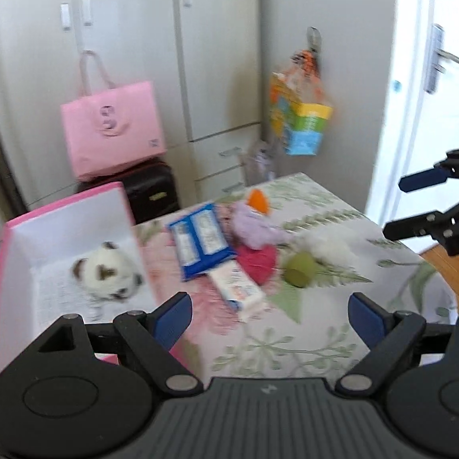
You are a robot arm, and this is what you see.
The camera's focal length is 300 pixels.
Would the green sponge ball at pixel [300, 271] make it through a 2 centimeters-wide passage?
Nope.
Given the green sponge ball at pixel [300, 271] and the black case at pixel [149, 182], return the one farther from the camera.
The black case.
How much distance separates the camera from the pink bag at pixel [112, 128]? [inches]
31.9 inches.
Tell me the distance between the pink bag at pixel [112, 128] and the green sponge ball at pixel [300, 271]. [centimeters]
77.7 centimeters.
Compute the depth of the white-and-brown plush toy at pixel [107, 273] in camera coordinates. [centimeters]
32.5 centimeters.
